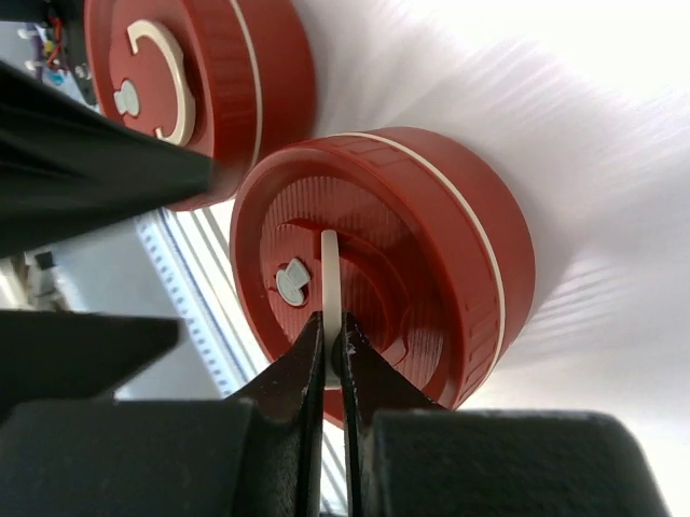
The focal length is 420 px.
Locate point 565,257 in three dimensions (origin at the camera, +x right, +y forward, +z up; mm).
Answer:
(81, 154, 2)

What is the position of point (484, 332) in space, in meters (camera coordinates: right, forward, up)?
(0.042, 0.126, -0.021)

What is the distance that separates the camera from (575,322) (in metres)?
0.160

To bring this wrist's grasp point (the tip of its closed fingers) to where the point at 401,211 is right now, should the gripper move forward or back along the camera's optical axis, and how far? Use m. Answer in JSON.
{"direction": "back", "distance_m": 0.031}

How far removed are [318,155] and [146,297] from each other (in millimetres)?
403

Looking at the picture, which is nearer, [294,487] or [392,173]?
[294,487]

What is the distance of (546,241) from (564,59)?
6.2cm

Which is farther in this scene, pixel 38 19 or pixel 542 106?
pixel 38 19

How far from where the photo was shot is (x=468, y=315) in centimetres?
11.8

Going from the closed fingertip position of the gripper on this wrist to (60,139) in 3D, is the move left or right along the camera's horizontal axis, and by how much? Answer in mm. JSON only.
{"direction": "left", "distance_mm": 68}

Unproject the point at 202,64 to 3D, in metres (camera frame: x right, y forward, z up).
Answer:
(-0.053, 0.157, 0.074)

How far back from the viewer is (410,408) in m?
0.075

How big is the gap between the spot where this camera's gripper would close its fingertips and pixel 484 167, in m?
0.078

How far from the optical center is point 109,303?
0.569 metres

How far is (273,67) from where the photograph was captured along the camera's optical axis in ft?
0.580

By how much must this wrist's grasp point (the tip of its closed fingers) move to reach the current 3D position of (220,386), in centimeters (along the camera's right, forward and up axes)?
(-11.7, 26.0, -10.0)

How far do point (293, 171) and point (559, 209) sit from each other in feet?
0.311

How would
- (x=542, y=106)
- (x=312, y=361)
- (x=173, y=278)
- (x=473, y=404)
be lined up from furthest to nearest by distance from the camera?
(x=173, y=278), (x=473, y=404), (x=542, y=106), (x=312, y=361)

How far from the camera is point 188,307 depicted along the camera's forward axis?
39.7 cm

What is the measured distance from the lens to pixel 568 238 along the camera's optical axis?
0.496 feet

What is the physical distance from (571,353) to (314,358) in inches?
4.61

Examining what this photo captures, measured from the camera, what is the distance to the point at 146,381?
22.77 inches

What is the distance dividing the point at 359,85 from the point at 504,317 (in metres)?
0.119

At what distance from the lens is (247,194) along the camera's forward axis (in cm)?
16.0

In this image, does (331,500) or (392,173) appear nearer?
(392,173)

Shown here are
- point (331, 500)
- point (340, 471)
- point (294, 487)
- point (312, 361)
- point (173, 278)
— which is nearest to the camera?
point (294, 487)

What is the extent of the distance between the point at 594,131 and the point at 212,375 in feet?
1.248
